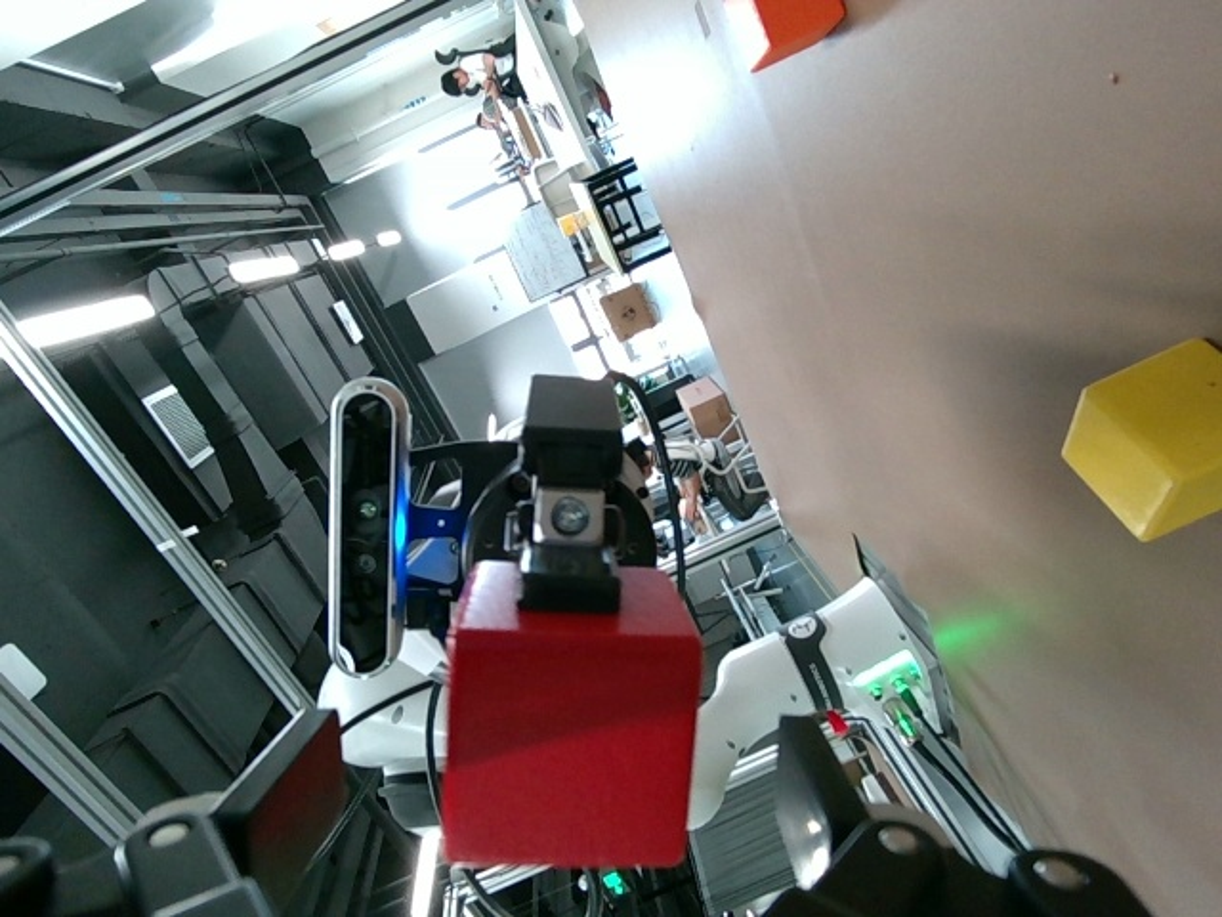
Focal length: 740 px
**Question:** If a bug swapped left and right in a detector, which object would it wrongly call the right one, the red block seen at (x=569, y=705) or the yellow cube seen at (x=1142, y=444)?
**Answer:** The red block

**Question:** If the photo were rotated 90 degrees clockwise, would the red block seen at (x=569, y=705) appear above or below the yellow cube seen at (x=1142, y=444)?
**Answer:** Above

